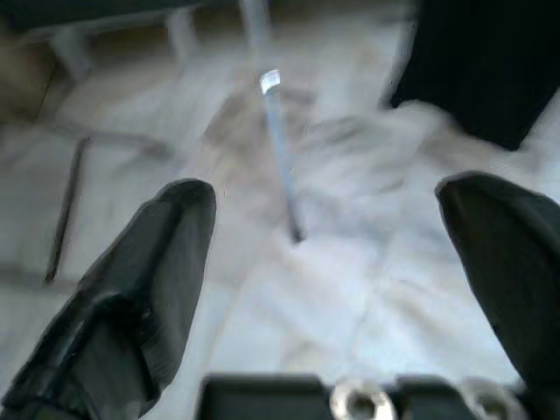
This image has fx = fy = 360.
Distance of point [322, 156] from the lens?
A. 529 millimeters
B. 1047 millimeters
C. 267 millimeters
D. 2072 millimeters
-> B. 1047 millimeters
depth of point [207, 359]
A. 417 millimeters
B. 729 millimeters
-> B. 729 millimeters
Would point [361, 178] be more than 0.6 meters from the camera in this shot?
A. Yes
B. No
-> A. Yes
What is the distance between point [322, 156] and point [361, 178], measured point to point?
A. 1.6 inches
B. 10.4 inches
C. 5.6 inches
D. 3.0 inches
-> C. 5.6 inches
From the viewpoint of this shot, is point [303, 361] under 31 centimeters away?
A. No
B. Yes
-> A. No
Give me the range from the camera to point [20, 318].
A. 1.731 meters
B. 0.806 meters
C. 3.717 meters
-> B. 0.806 meters
